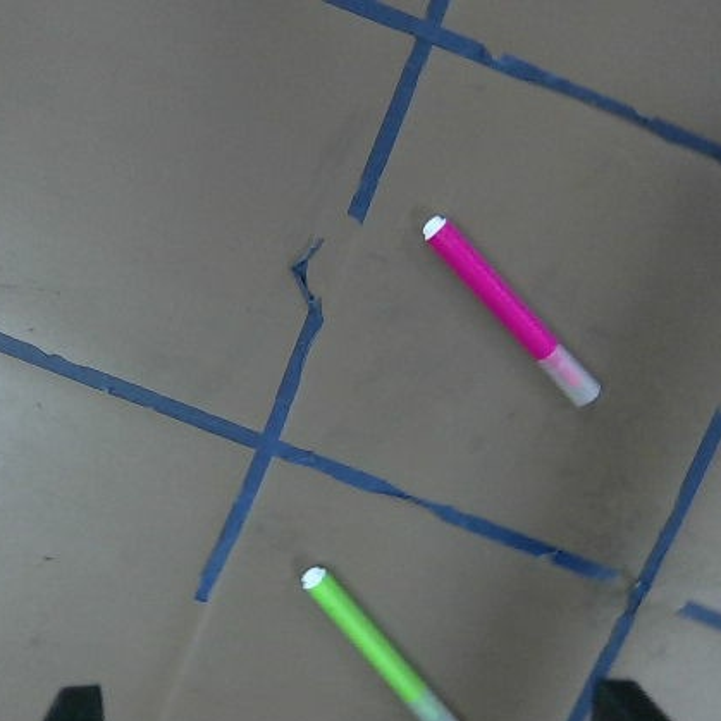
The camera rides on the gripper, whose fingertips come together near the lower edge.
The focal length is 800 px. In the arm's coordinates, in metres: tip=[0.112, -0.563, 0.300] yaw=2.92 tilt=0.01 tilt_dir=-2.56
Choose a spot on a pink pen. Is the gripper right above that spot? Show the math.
Pink pen: pixel (446, 240)
Spot straight below the gripper: (303, 470)
Gap right in the image ≈ 0.079 m
Gap up in the image ≈ 0.127 m
Image right, in the arm's axes = (cos(yaw), sin(yaw)) = (cos(2.92), sin(2.92)) = (-0.976, 0.220)
Image up, in the arm's axes = (-sin(yaw), cos(yaw)) = (-0.220, -0.976)
Move = gap right × image right + gap up × image up = 0.079 × (-0.976, 0.220) + 0.127 × (-0.220, -0.976) = (-0.105, -0.107) m
New position = tip + move = (0.112, -0.563) + (-0.105, -0.107) = (0.007, -0.670) m
Length of the move = √((-0.105)² + (-0.107)²) = 0.150 m
Lined up (within 0.02 m)? 0.150 ≥ 0.02, so no
